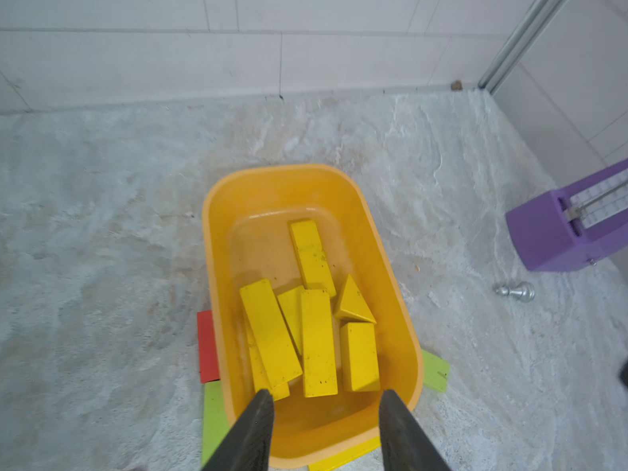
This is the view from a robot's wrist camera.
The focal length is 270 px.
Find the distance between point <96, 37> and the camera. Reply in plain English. Around 32.0 centimeters.
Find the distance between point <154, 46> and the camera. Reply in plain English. Around 34.1 centimeters.
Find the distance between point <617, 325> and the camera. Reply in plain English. Around 33.7 centimeters.
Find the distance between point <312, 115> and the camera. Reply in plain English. Around 40.5 centimeters.
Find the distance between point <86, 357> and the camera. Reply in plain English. Around 23.5 centimeters.
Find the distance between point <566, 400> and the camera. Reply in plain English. Around 28.2 centimeters.
